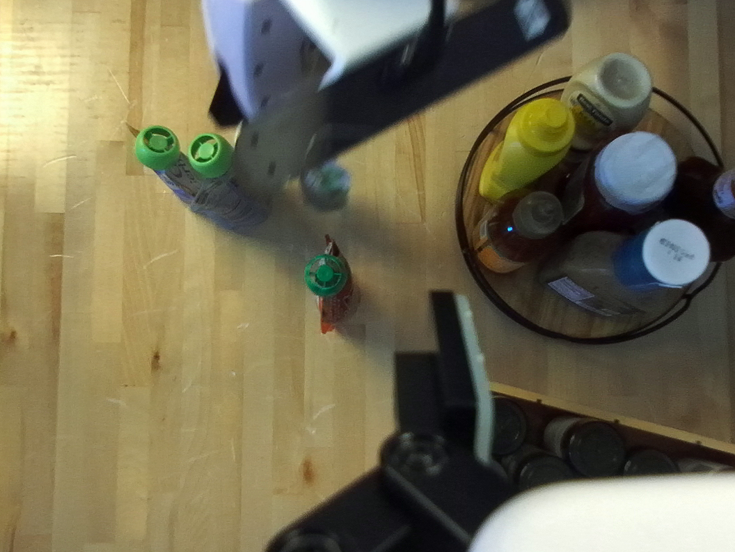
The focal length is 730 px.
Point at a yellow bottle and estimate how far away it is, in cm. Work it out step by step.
Location: (525, 155)
Endpoints: (504, 138), (551, 167)
Size in pixels = √((551 − 504)² + (167 − 138)²) = 55 px
True size ≈ 4.2 cm
Depth = focal length × true size ÷ size in pixels = 730 × 4.2 ÷ 55 = 55.7 cm
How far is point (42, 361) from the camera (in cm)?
67.5
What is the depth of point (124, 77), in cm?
69.6
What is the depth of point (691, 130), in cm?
68.7
